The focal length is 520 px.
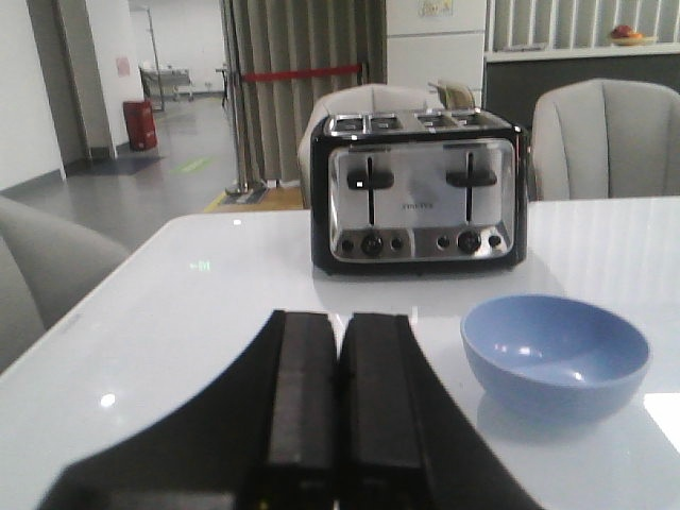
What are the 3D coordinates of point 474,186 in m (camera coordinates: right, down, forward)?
(0.152, -0.051, 0.594)

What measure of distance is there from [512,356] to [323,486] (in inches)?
16.49

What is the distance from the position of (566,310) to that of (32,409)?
18.16 inches

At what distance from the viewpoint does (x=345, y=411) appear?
0.274 ft

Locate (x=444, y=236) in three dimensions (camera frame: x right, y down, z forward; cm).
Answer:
(12.5, 0.6, 62.6)

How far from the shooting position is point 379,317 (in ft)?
0.361

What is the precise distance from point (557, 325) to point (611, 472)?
13.6cm

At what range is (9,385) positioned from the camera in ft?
1.561

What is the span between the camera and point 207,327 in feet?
1.828

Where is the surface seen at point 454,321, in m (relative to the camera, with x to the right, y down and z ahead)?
(0.118, 0.094, 0.544)

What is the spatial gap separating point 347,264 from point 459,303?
0.141 m

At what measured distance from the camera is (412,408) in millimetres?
83

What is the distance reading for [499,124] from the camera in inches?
24.15

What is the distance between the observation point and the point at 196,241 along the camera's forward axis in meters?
0.822

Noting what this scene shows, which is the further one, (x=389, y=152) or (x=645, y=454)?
(x=389, y=152)

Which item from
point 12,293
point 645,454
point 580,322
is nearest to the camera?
point 645,454

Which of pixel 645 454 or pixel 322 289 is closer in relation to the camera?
pixel 645 454

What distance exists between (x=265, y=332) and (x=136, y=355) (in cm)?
45.8

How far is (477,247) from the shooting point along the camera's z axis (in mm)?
624

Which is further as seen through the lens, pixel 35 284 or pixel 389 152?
pixel 35 284

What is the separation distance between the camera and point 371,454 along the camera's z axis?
0.073 meters

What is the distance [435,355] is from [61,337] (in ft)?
1.276

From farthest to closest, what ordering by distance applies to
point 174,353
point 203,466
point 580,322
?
1. point 174,353
2. point 580,322
3. point 203,466
